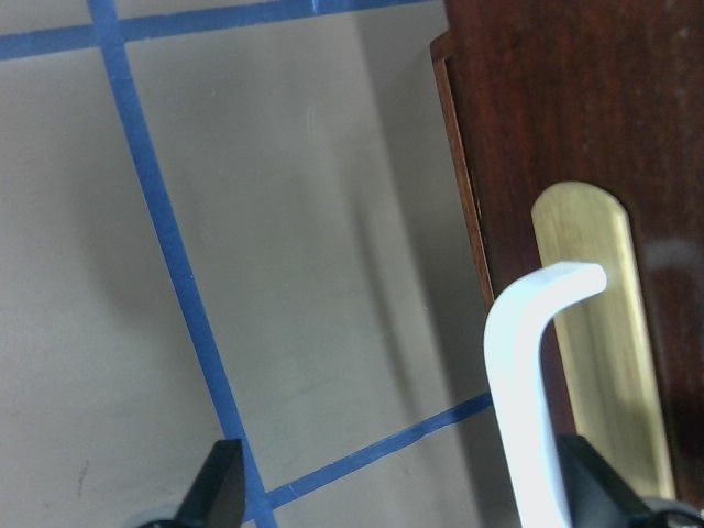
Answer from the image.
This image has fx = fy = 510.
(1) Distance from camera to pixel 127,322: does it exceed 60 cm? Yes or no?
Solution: No
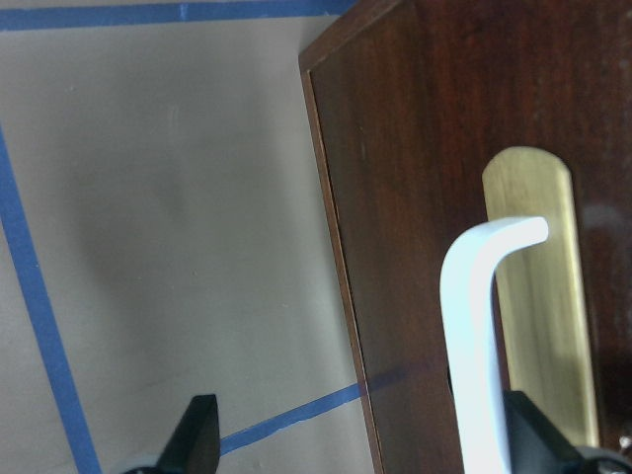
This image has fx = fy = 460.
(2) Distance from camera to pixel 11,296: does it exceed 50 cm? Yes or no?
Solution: No
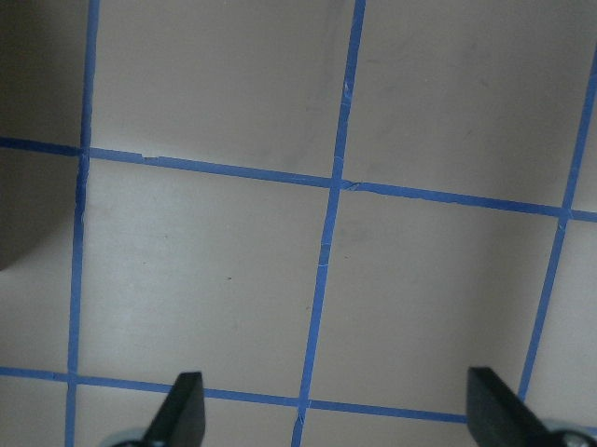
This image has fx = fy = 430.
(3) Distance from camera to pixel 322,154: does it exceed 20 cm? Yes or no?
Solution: Yes
